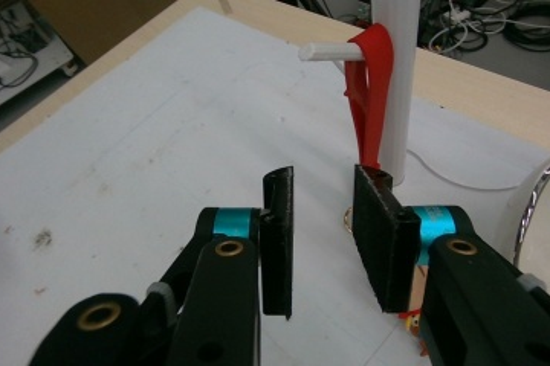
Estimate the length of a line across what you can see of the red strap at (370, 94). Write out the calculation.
True size ≈ 2.0 cm
Edge pixels: (346, 93), (385, 96)
Apparent size = √((385 - 346)² + (96 - 93)²) = 39 px
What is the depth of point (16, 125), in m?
0.463
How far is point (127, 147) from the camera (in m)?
0.363
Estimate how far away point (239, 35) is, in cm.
42.2
